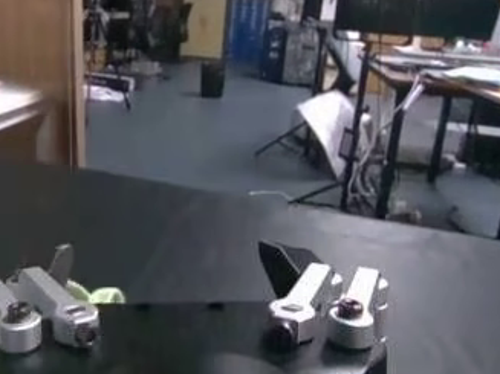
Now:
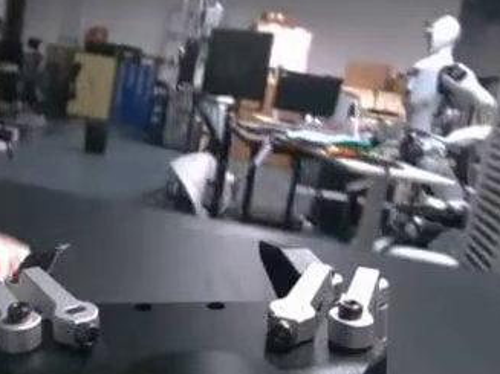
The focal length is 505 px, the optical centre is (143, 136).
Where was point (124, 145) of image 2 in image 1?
[242, 86]
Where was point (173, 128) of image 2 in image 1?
[296, 65]
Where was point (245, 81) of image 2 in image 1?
[389, 15]
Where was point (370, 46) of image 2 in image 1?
out of view
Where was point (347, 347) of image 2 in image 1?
on the gripper
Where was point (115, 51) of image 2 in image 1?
out of view
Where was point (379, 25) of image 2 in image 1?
out of view
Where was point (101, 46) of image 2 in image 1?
out of view
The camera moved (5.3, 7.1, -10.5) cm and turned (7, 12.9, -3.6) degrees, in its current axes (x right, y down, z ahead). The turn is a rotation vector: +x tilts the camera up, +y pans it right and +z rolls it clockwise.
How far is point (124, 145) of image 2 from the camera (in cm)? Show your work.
In image 1: (242, 86)
Lens distortion: small
With the camera's turn undone = (242, 86) rotated by (-7, -12.9, 3.6) degrees = (128, 151)
Shift in y = 151 − 145 = 6 px, too small to triangulate
Depth ≈ 600.3 cm
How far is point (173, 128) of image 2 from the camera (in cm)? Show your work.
In image 1: (296, 65)
Lens distortion: small
With the camera's turn undone = (296, 65) rotated by (-7, -12.9, 3.6) degrees = (179, 135)
Shift in y = 135 − 128 = 7 px, too small to triangulate
Depth ≈ 690.0 cm
